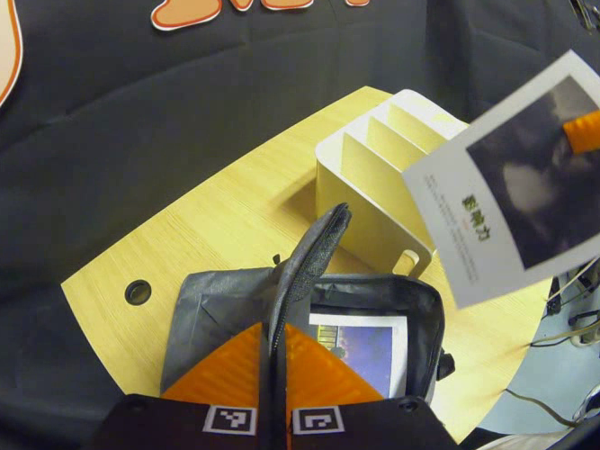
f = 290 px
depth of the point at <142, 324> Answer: 42.4 centimeters.
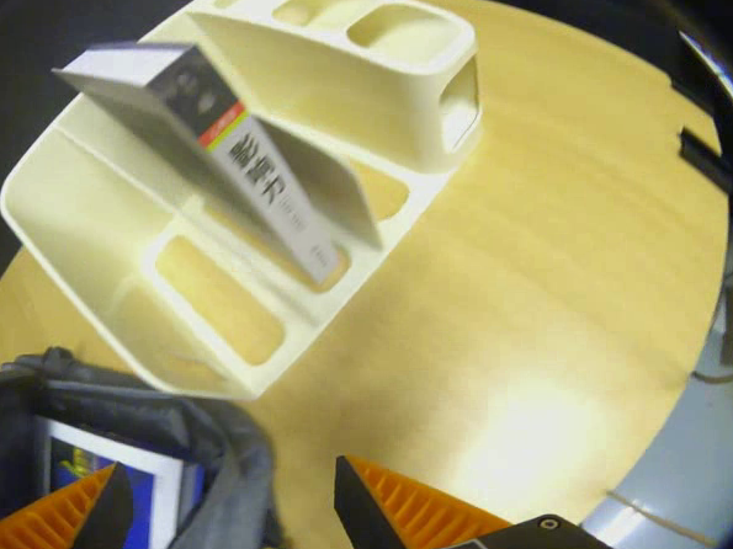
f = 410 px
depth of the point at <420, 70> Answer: 20.5 centimeters.
